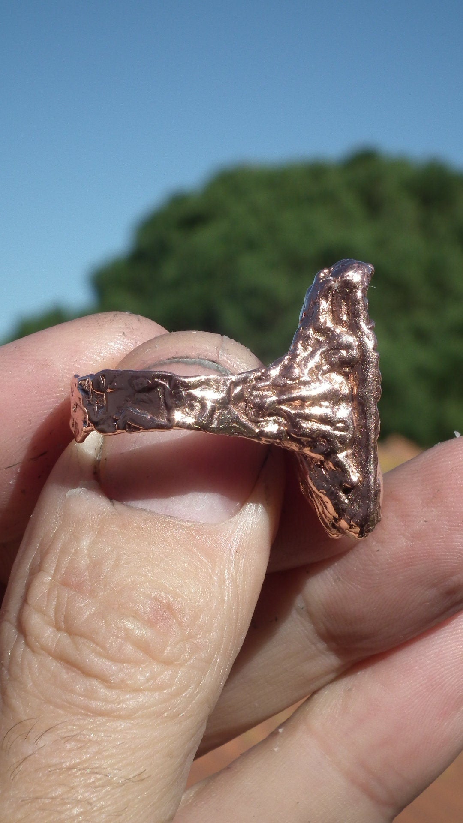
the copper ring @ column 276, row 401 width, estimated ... 2.2 centimeters.
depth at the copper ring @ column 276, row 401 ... 8.2 centimeters.
